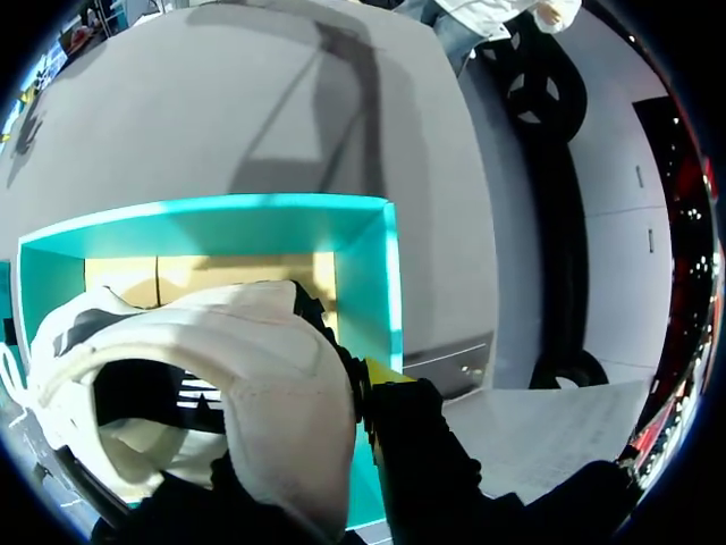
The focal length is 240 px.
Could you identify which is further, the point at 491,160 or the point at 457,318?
the point at 491,160

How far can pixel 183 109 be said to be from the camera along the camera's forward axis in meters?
0.21

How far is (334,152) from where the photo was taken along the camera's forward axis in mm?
282

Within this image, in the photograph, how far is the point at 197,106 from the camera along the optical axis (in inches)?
8.72

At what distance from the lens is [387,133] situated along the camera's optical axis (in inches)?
12.07

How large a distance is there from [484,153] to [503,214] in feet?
1.61

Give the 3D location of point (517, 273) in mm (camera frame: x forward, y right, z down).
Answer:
(1536, 1242, 9)

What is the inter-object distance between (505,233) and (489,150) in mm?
684

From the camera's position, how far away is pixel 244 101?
0.798 ft

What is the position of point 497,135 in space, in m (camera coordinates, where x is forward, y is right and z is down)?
(1.576, 1.238, -1.186)

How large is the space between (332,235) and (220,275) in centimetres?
13.6

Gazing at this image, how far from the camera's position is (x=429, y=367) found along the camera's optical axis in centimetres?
31.9

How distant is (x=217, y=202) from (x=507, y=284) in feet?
5.97

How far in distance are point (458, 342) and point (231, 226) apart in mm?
339

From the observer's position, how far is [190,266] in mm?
222

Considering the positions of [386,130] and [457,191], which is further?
[457,191]

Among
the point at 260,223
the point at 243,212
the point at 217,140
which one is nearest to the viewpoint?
the point at 243,212

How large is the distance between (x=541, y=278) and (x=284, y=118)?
88.36 inches

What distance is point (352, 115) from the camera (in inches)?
11.45

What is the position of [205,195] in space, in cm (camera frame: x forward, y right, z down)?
(23.2, -17.5, -8.9)

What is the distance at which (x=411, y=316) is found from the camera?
0.31 metres

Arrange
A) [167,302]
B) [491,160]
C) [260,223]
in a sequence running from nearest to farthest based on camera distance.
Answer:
[260,223] → [167,302] → [491,160]

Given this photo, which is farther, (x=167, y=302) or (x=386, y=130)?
(x=386, y=130)
